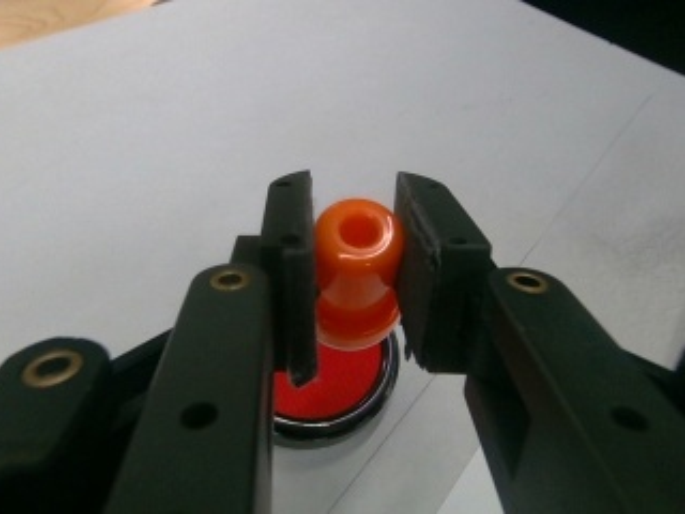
1. does the knob handle at pixel [358, 266] sit closer to the lens than the spot at [375, 356] does
yes
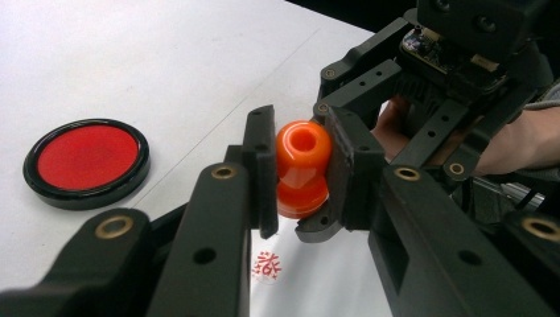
2. does the stamp at pixel [303, 164] sit closer to the lens than the spot at [95, 79] does
yes
